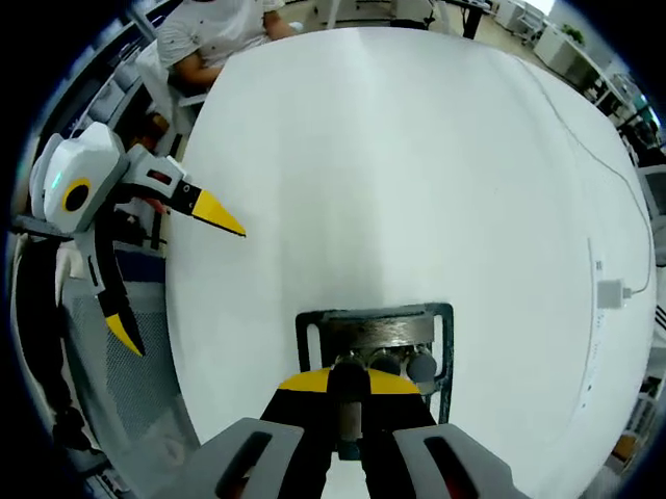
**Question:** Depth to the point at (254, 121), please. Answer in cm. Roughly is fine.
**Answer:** That's 22cm.

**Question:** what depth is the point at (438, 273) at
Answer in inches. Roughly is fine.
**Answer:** Roughly 7in from the viewpoint.

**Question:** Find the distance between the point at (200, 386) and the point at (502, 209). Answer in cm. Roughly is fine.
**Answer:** About 39cm apart.

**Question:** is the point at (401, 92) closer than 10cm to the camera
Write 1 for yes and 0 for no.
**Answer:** 0

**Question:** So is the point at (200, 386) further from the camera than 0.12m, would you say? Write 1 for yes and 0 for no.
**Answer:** 1

